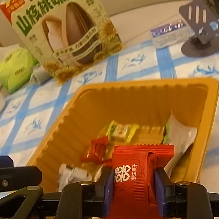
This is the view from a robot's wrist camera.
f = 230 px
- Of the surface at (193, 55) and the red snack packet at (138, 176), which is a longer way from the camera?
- the surface at (193, 55)
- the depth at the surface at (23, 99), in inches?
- 24.7 inches
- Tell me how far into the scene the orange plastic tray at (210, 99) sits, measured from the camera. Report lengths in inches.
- 9.4 inches
